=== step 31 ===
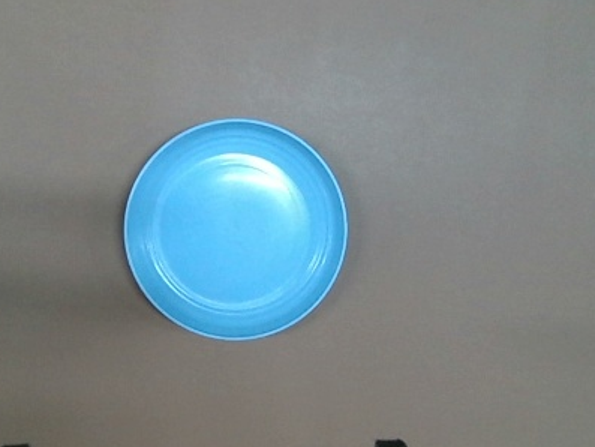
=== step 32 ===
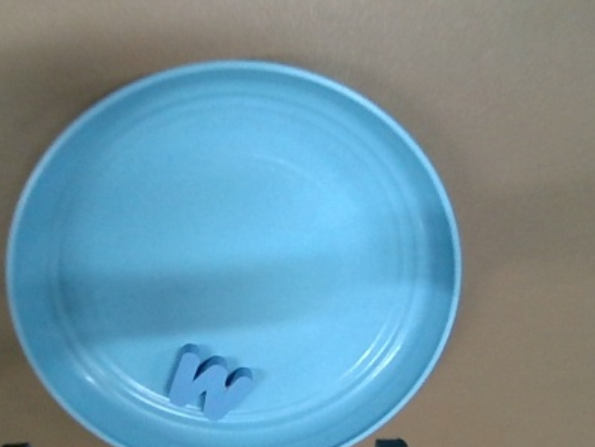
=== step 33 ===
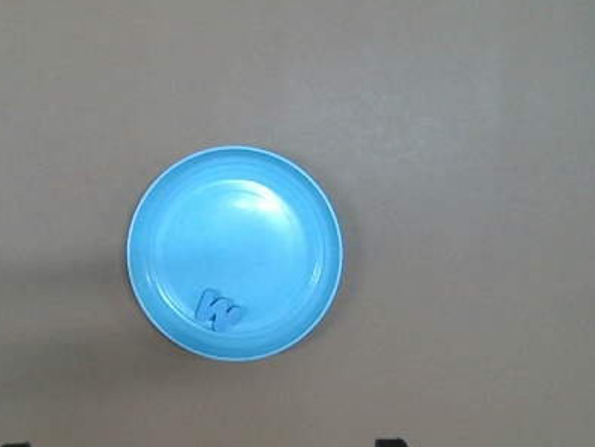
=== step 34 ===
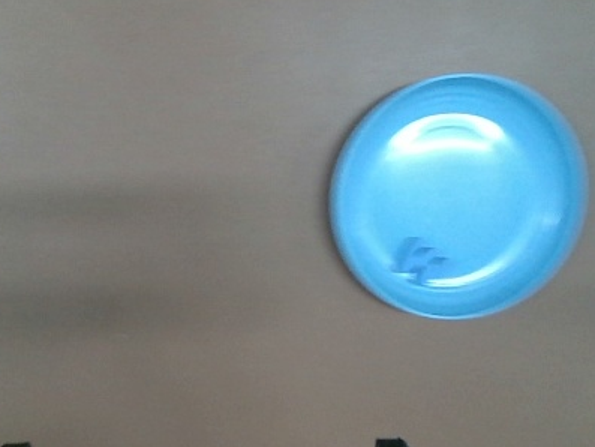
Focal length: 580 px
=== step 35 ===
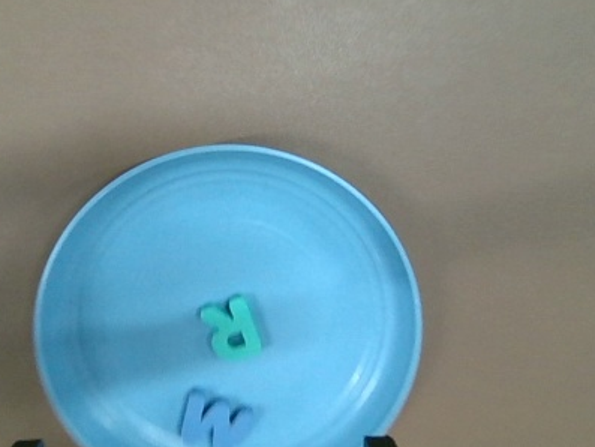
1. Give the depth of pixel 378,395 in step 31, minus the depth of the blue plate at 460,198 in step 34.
7.7 centimetres
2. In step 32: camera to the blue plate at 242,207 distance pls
approx. 26.0 centimetres
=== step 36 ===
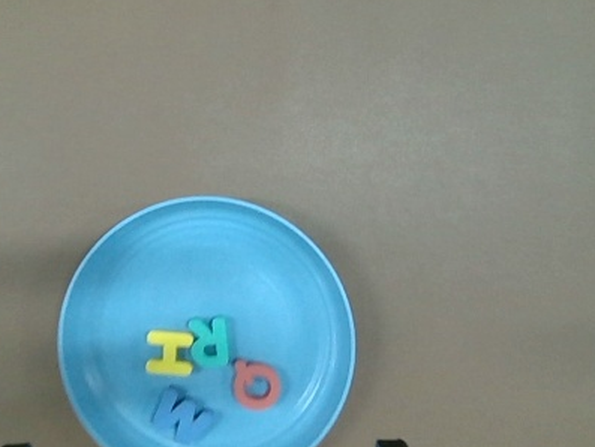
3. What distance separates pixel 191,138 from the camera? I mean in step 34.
approx. 48.0 centimetres
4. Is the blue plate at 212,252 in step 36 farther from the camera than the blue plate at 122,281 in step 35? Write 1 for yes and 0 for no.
1
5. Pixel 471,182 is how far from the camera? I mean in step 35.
approx. 32.1 centimetres
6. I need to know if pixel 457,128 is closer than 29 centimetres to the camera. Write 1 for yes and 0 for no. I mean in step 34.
0
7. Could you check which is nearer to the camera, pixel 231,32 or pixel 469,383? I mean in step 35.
pixel 231,32
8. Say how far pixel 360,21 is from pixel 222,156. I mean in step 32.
approx. 8.1 centimetres
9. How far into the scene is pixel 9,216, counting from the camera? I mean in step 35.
approx. 29.3 centimetres
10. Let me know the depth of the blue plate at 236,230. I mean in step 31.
approx. 53.0 centimetres
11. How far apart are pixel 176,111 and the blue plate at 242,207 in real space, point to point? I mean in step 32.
approx. 5.2 centimetres
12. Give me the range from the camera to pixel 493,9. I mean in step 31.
approx. 54.4 centimetres
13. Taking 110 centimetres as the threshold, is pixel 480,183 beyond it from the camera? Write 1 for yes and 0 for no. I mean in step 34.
0
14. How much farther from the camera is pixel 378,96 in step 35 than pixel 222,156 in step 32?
5.4 centimetres
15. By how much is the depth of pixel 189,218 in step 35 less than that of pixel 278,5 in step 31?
21.9 centimetres
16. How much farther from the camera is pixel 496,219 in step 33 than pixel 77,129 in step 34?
9.1 centimetres
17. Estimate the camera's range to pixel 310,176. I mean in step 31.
approx. 52.6 centimetres
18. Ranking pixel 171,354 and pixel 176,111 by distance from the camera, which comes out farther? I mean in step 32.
pixel 171,354
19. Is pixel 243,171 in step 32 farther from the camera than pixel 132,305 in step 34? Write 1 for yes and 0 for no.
0
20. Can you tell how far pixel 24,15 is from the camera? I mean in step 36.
approx. 39.0 centimetres
